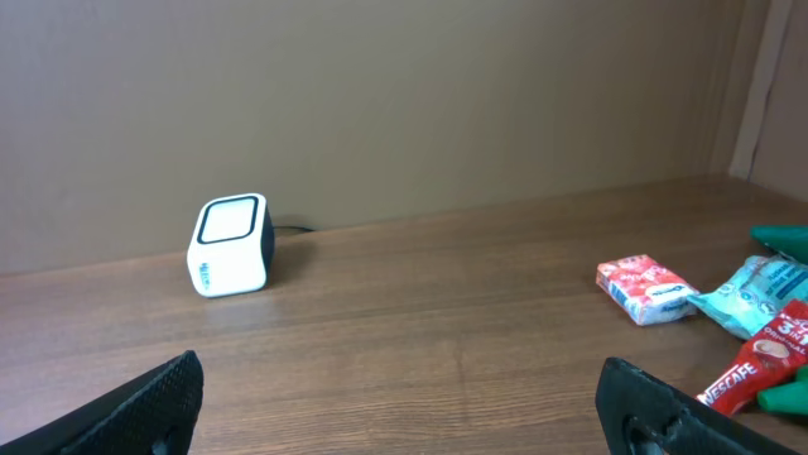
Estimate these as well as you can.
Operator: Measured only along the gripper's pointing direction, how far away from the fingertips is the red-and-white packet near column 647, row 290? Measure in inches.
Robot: 9.4 in ahead.
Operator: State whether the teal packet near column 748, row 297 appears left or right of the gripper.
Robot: That's right.
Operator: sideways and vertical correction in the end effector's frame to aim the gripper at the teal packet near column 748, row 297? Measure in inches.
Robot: The gripper should go 10.6 in right and 4.4 in down.
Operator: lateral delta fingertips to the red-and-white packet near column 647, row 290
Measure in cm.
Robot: 22.0 cm right, roughly.
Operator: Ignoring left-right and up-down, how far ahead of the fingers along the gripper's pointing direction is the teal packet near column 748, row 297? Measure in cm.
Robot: Looks like 19.5 cm.
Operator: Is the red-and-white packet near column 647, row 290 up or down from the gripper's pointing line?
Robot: Go down.
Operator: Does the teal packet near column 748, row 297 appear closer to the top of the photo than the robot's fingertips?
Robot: Yes.
